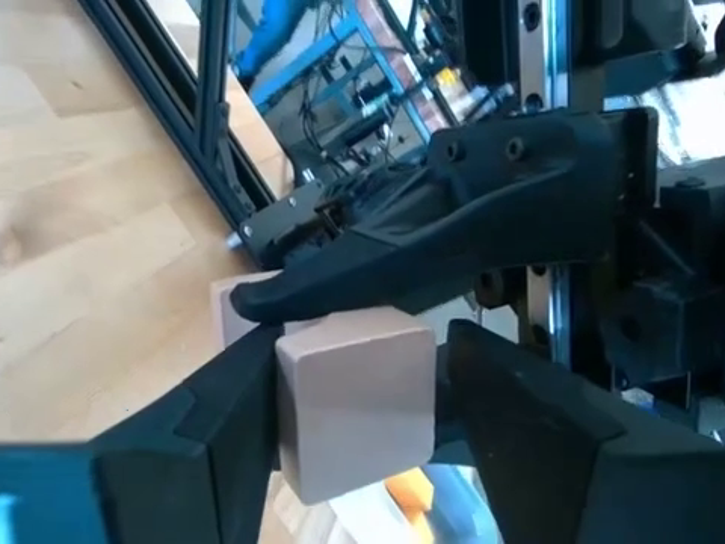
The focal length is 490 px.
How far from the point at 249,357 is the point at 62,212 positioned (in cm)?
31.8

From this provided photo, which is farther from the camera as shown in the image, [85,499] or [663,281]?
[663,281]

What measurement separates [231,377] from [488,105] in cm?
12.3

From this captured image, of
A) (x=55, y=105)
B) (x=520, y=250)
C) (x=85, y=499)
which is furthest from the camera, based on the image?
(x=55, y=105)

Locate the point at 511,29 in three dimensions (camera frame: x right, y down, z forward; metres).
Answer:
(0.045, -0.074, 0.154)

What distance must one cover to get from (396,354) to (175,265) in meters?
0.344

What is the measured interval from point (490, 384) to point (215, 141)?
446 mm

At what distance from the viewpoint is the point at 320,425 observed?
94mm

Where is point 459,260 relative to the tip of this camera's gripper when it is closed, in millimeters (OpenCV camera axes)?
(22, -21, 11)

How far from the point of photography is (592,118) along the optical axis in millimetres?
112

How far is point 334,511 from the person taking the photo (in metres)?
0.436

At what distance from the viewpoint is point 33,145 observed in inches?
13.18

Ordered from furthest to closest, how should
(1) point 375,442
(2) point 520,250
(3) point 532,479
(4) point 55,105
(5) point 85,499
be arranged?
(4) point 55,105 > (2) point 520,250 > (1) point 375,442 > (3) point 532,479 > (5) point 85,499

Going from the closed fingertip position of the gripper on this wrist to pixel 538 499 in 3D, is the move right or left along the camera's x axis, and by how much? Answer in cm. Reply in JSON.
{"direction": "right", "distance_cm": 2.5}

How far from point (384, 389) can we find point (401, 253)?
3.2 cm

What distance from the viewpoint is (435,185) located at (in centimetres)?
14.8

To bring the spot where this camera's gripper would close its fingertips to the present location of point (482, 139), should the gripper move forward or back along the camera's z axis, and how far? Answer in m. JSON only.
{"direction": "forward", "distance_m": 0.027}

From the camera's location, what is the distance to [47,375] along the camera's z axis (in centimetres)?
27.9

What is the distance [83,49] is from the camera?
417mm

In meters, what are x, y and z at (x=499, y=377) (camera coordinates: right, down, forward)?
(0.023, 0.018, 0.086)

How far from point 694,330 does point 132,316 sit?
0.333 metres

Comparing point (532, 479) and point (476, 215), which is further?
point (476, 215)

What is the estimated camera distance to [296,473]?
3.69 inches

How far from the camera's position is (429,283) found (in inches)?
4.70

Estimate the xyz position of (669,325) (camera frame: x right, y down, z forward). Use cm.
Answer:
(7.6, 1.3, 12.7)

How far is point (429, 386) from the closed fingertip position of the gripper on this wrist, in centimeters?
1.5
